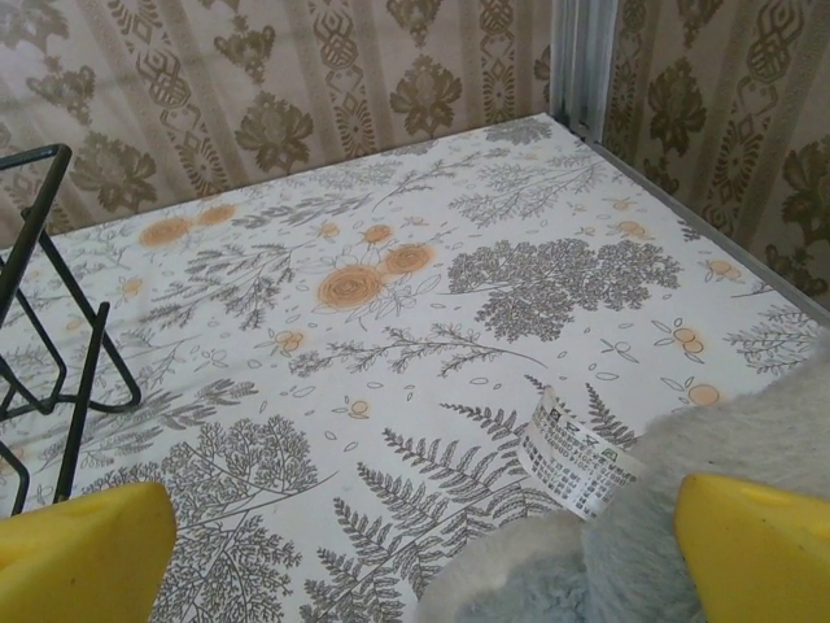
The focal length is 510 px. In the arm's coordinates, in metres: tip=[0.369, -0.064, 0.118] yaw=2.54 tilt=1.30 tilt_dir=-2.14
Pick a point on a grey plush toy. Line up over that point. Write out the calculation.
Grey plush toy: pixel (554, 567)
Where the gripper would land: (453, 606)
Gap right in the picture: about 0.026 m
Gap up in the picture: about 0.006 m
Picture right, in the arm's axes = (cos(yaw), sin(yaw)) = (cos(2.54), sin(2.54)) = (-0.824, 0.566)
Picture up, in the arm's axes = (-sin(yaw), cos(yaw)) = (-0.566, -0.824)
Move = gap right * picture right + gap up * picture up = 0.026 * (-0.824, 0.566) + 0.006 * (-0.566, -0.824) = (-0.025, 0.010) m
Target = tip + move = (0.369, -0.064) + (-0.025, 0.010) = (0.344, -0.054) m
Length of the move = sqrt((-0.025)^2 + 0.010^2) = 0.027 m
Lined up to begin with (within 0.02 m)? 0.027 >= 0.02, so no
